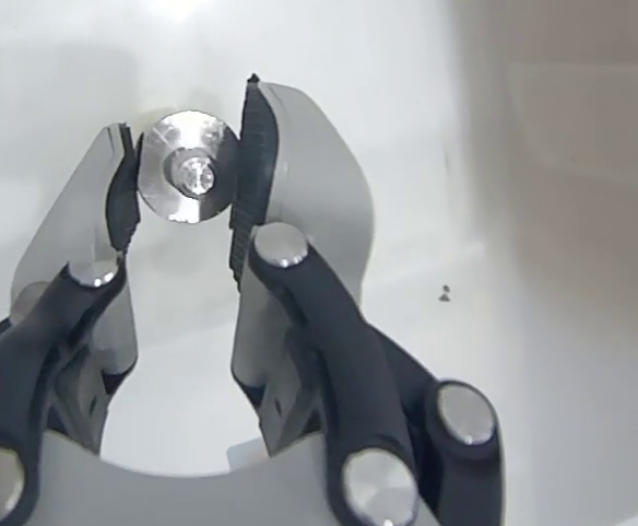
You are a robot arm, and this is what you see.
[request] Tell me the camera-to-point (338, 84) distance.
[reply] 0.162 m
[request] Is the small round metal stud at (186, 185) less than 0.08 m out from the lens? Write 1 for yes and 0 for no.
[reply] 0
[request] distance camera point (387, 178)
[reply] 0.181 m
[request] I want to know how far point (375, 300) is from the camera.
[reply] 0.198 m
